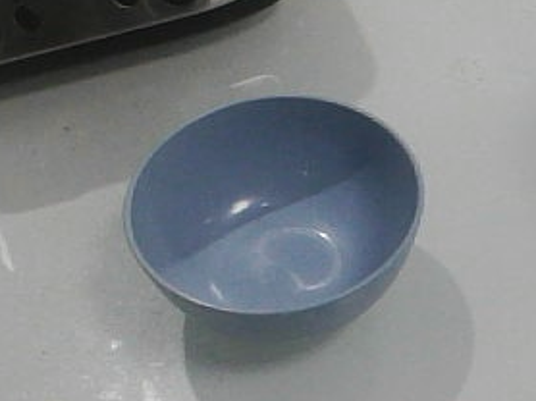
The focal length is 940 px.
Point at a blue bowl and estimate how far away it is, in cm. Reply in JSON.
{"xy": [272, 214], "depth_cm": 48.1}
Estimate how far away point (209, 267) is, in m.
0.463
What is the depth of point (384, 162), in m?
0.454
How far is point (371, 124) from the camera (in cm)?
45.3
